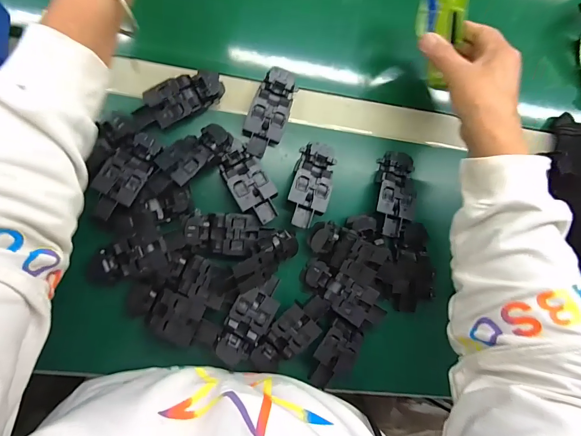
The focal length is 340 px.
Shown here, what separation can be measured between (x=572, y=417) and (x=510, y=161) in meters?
0.194

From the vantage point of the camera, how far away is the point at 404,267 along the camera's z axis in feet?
1.304

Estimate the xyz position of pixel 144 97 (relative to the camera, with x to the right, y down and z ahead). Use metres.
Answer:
(-0.158, -0.130, 0.341)

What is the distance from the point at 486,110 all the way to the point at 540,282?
15.3 cm

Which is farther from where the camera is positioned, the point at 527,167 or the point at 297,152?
the point at 297,152

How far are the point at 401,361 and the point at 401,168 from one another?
0.222 m

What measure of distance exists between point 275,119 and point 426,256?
231 millimetres

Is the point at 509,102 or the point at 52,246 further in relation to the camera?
the point at 509,102

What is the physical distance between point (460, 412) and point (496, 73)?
0.305 m

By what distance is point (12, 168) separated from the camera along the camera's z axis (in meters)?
0.197

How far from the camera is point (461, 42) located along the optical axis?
1.263 ft

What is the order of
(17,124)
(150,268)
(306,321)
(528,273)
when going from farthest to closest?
(306,321) → (150,268) → (528,273) → (17,124)

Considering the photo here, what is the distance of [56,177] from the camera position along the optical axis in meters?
0.221

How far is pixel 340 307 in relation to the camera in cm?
37.9

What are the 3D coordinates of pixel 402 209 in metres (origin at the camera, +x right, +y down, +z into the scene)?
(0.124, -0.012, 0.391)

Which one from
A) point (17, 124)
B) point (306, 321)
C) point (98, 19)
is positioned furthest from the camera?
point (306, 321)

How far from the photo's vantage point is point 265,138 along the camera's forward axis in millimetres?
367

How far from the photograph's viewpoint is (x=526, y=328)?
29.6 centimetres

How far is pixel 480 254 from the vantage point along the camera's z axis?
0.322 m

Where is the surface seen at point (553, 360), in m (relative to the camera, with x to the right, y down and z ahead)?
(0.197, 0.106, 0.281)

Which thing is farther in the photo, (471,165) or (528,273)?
(471,165)

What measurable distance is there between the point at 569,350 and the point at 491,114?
0.197 metres

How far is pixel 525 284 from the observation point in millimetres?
297
